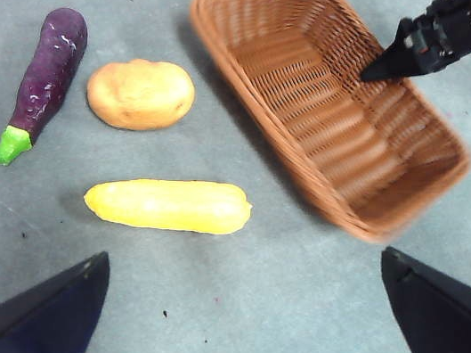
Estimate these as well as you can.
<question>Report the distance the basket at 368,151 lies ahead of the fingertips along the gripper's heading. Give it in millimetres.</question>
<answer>324 millimetres.</answer>
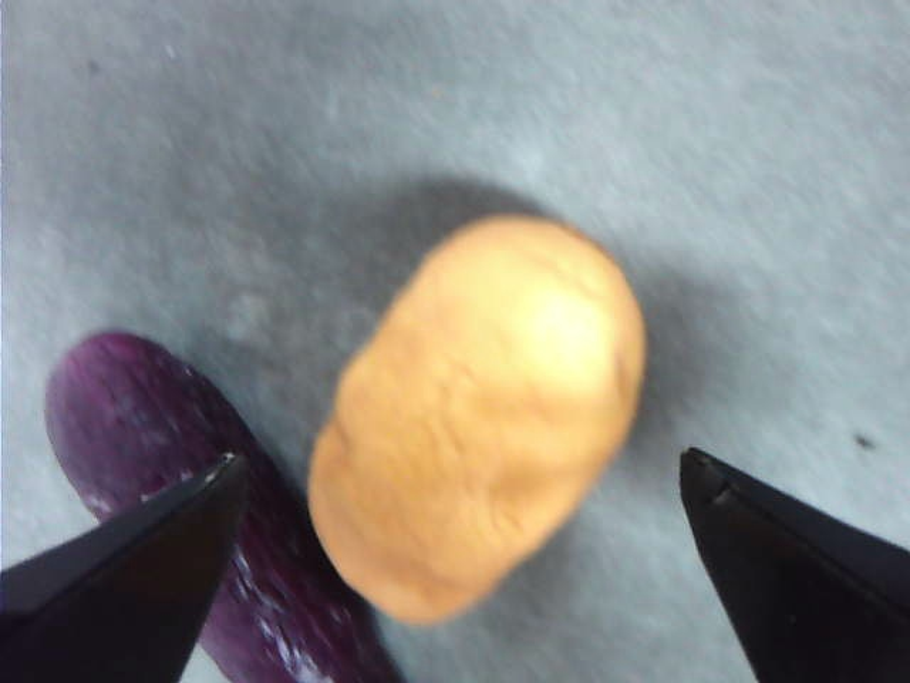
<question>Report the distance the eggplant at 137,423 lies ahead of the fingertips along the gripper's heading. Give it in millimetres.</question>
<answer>44 millimetres.</answer>
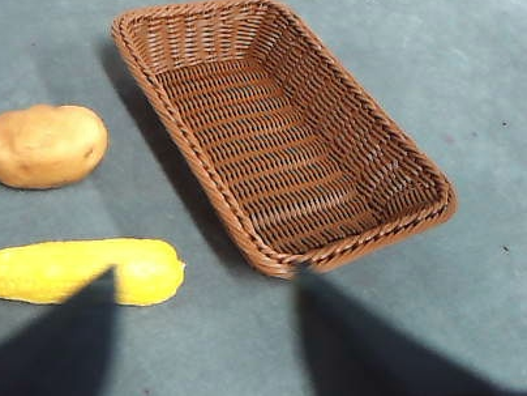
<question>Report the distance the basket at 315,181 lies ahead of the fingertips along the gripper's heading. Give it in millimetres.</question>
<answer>365 millimetres.</answer>
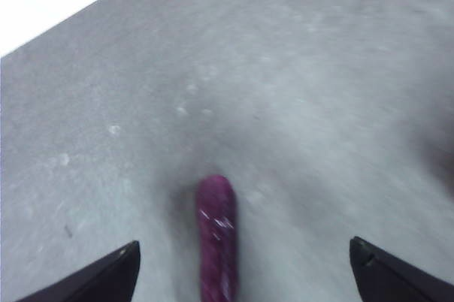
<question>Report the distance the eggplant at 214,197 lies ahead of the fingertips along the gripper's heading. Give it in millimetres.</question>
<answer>179 millimetres.</answer>
